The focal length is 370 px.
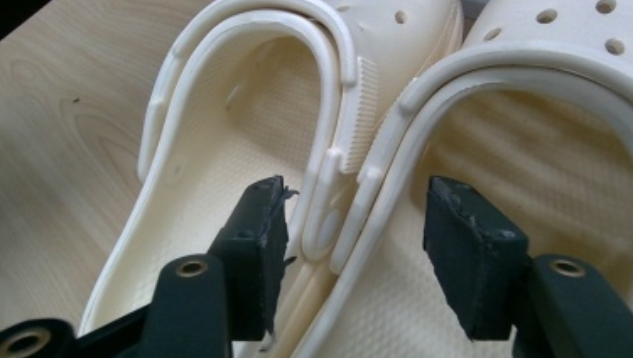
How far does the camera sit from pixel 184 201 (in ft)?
0.58

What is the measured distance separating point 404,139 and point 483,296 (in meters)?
0.05

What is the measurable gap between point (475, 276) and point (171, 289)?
57 mm

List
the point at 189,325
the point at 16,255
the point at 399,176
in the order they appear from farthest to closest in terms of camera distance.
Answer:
1. the point at 16,255
2. the point at 399,176
3. the point at 189,325

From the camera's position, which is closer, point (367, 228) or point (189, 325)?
point (189, 325)

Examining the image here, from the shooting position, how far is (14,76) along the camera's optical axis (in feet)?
1.08

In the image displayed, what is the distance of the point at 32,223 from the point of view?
0.24 metres

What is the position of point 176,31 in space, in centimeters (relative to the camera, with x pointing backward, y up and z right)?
(-30.3, 12.0, -11.4)

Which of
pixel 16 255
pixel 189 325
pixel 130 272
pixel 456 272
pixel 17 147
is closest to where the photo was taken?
pixel 189 325

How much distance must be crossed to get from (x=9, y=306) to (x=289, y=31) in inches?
9.02

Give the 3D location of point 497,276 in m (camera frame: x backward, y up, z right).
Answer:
(-0.067, -0.018, 0.034)

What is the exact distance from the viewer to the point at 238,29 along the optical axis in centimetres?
13.9

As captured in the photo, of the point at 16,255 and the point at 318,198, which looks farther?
the point at 16,255

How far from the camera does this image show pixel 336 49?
0.12 metres

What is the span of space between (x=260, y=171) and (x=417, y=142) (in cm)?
10.7

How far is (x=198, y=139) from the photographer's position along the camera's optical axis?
175 millimetres

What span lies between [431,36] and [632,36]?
0.233 ft

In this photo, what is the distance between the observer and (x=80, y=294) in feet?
0.68

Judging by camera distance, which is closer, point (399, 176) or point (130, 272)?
point (399, 176)

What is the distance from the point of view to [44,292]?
215mm

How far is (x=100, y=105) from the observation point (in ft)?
0.93

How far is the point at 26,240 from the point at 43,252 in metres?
0.02

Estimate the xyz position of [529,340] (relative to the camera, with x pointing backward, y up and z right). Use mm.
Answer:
(-64, -29, 38)
